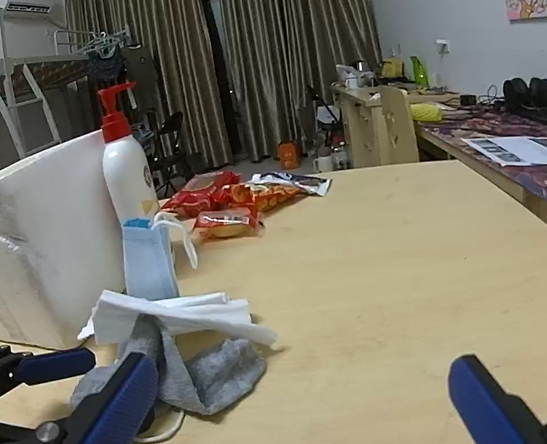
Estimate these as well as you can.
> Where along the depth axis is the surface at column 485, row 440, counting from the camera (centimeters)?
6.9cm
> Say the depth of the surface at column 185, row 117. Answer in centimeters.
365.2cm
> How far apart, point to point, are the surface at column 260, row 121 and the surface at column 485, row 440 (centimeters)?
373.2cm
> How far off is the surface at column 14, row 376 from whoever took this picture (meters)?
0.155m
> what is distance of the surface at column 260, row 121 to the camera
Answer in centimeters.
362.3cm
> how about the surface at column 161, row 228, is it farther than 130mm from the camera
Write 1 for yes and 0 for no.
1
